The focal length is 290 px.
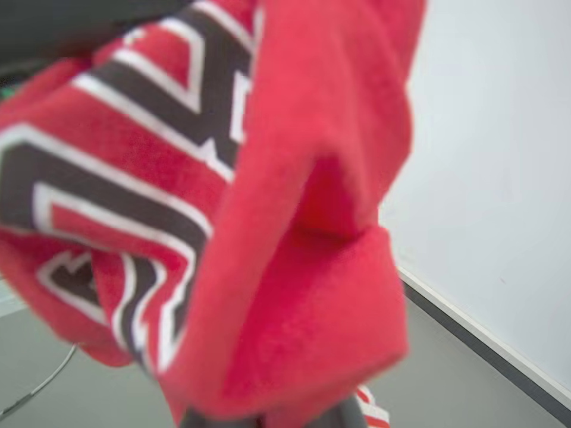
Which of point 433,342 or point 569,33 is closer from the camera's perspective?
point 569,33

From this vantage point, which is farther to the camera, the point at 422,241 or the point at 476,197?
the point at 422,241

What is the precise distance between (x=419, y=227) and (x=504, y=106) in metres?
0.314

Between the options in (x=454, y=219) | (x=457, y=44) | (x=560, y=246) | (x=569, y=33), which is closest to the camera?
(x=569, y=33)

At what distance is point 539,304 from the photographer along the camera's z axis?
1.720 ft

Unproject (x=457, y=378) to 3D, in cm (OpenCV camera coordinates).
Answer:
(36.1, 34.6, 57.8)

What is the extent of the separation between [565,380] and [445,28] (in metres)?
0.705

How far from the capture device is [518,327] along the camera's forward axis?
0.566 meters

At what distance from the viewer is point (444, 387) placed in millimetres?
564

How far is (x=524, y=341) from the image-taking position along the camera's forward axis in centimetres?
55.9

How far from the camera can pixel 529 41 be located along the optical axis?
1.500ft

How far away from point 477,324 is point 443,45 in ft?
1.950

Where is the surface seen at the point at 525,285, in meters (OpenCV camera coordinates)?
(0.459, 0.136, 0.538)

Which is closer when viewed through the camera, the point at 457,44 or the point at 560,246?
the point at 560,246

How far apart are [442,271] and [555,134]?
0.365 m

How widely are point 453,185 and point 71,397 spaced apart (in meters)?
0.817

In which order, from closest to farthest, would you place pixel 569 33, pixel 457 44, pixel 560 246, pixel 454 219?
pixel 569 33, pixel 560 246, pixel 457 44, pixel 454 219

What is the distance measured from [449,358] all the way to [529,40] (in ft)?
2.013

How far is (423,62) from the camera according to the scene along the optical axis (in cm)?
62.1

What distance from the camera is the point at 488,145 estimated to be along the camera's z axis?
0.546m

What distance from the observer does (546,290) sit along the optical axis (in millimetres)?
508

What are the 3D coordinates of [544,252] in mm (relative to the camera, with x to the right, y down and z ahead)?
(457, 67, 499)

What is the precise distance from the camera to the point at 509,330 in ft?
1.914
